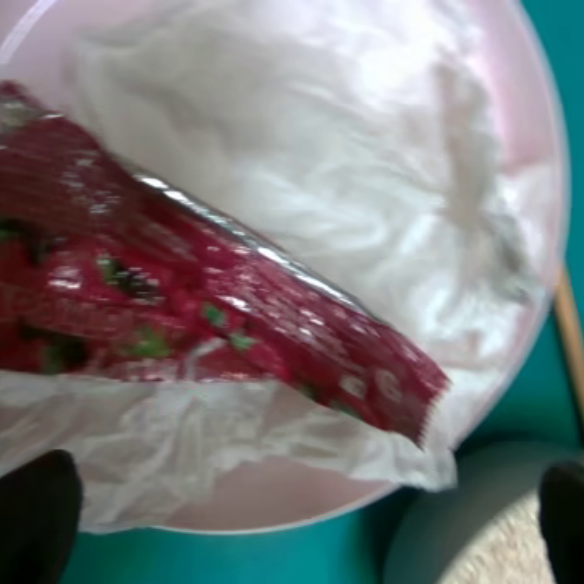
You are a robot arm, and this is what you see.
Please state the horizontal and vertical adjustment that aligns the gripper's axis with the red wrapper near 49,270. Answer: To line the gripper up with the red wrapper near 49,270 in its own frame, it should move 5.5 cm to the left and 2.8 cm up.
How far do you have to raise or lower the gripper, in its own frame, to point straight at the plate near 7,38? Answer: In the tool frame, the vertical correction needed to align with the plate near 7,38 is 7.2 cm up.
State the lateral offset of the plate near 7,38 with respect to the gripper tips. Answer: Roughly 7.5 cm to the left for the plate near 7,38.
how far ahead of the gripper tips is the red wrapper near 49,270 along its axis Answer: Estimated 3.0 cm.
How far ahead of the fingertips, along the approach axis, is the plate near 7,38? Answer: It's 7.4 cm.
